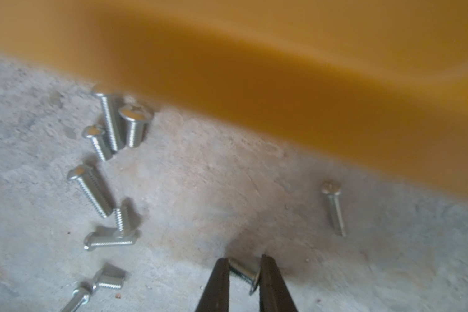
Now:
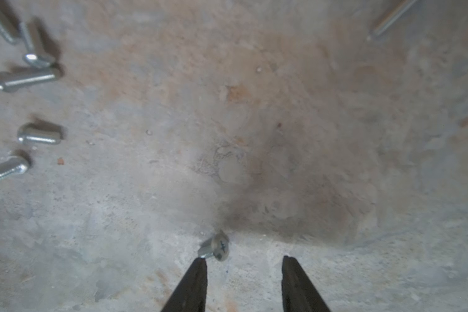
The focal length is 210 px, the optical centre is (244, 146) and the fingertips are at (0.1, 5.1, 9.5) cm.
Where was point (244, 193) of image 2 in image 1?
out of view
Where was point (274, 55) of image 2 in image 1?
[322, 252]
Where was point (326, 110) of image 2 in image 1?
[361, 297]
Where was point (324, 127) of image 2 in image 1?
[358, 308]
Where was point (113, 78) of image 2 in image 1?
[180, 246]
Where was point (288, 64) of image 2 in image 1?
[333, 260]
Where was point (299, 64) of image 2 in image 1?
[342, 261]
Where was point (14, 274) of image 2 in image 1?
out of view
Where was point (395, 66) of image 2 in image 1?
[426, 275]
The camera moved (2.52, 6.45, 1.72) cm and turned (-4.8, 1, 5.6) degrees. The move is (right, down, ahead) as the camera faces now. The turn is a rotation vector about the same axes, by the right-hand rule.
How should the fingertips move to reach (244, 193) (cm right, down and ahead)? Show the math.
Same point in image 1: out of view, so can't triangulate
Estimated depth ≈ 10.0 cm
Right of the camera = (x − centre x) × depth ÷ focal length = (244 − 244) × 10.0 ÷ 210 = 0.0 cm
Down from the camera = (y − centre y) × depth ÷ focal length = (193 − 146) × 10.0 ÷ 210 = 2.2 cm
From the fingertips = (right, down, depth) − fingertips = (0.0, 2.2, 10.0) − (0.1, 5.1, 9.5) = (-0.1, -2.9, 0.5) cm
If I closed now, would that point be between the fingertips? no
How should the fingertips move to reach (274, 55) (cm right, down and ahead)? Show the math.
Same point in image 1: (322, 252)
Lens distortion: small, but non-square pixels can throw off triangulation
Estimated depth ≈ 7.9 cm
Right of the camera ≈ 1.1 cm
Down from the camera ≈ -3.2 cm
From the fingertips = (right, down, depth) − fingertips = (1.1, -3.2, 7.9) − (0.1, 5.1, 9.5) = (1.0, -8.3, -1.6) cm
If I closed now, would that point be between the fingertips? no
